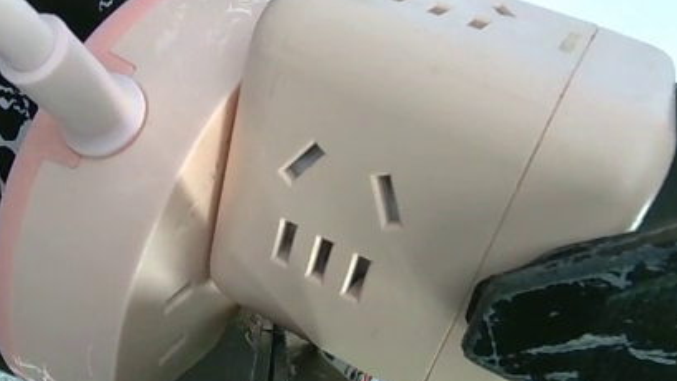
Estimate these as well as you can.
Viewed from the camera, which direction does the plug move if it trades places with the socket: left or right?
Answer:
left
Asked to hand over the left-hand one of the two as seen in the picture, which would you give, the socket or the plug?
Answer:
the socket
With a dark bar growing down from the image's top, would the plug stay uncovered longer than the socket?
Answer:
no
